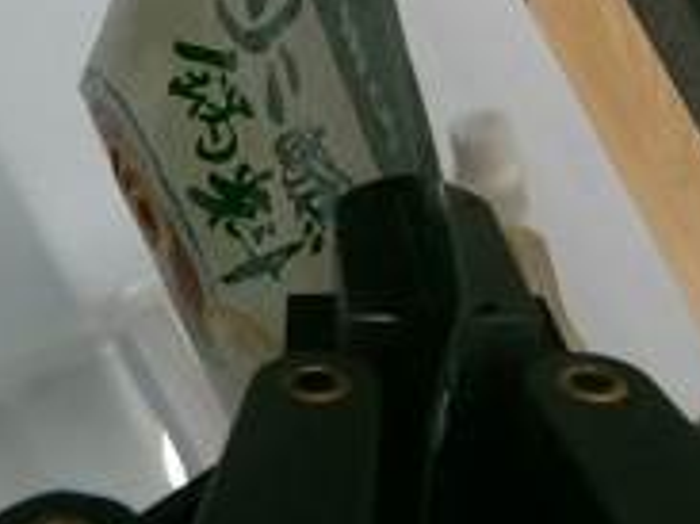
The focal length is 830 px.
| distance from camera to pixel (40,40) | 0.336 meters |
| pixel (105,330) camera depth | 0.328 meters |
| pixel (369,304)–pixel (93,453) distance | 0.266 meters |
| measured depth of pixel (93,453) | 0.320 meters |
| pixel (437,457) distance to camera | 0.081 meters |
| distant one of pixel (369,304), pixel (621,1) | pixel (621,1) |
